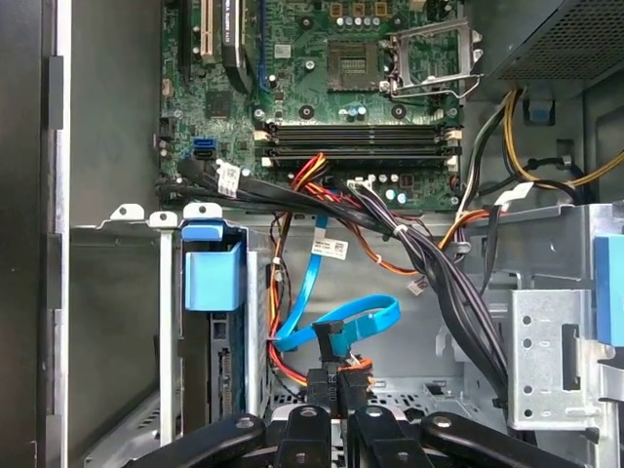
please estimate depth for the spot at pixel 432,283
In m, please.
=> 0.237 metres.
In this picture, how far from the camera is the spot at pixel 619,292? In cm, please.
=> 15.7 centimetres.
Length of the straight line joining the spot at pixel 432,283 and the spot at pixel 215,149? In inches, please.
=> 7.8 inches.
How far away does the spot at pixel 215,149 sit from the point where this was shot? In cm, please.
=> 31.6 centimetres.
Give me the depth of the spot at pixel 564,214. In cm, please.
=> 18.4 centimetres.
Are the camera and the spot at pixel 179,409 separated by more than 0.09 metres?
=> Yes.
